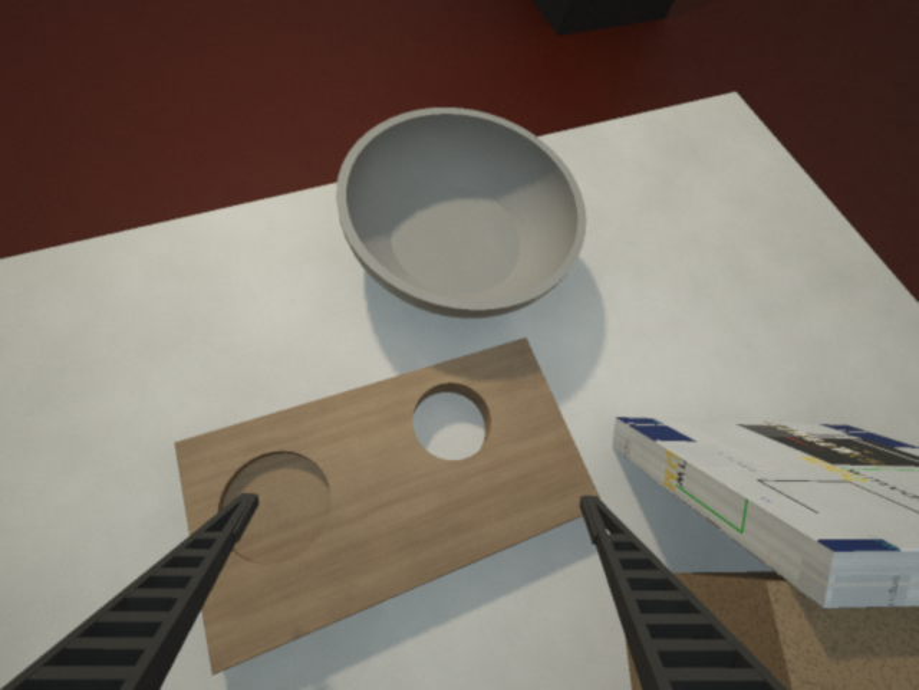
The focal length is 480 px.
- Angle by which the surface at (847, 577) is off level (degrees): 32
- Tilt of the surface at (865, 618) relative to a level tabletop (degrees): 0
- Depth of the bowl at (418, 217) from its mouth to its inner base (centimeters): 3.0
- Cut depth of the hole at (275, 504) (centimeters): 0.5
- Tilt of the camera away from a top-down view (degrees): 26
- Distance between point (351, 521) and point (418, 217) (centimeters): 15.5
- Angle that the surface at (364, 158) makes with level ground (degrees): 78
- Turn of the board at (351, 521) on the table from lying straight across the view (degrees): 21
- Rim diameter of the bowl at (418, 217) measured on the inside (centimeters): 11.1
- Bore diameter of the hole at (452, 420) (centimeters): 3.4
